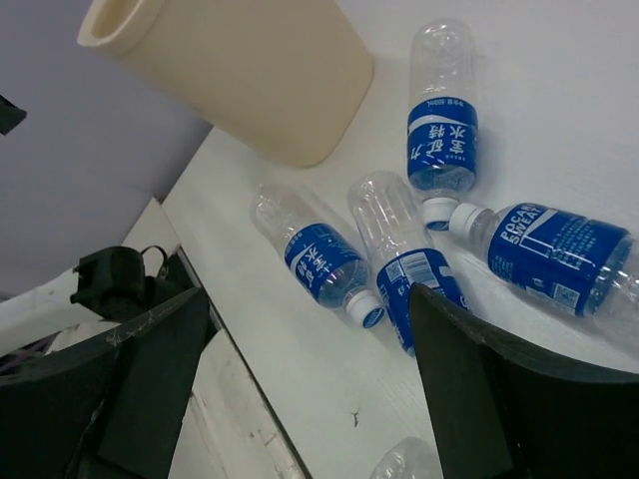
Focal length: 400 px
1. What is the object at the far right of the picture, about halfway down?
A plastic drink bottle
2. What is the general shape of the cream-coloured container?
Roughly cylindrical
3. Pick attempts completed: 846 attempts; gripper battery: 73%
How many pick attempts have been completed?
846 pick attempts have been completed.
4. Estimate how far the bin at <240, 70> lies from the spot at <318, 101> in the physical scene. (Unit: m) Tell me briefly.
About 0.105 meters.
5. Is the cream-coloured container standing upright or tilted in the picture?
It appears tilted in the picture.
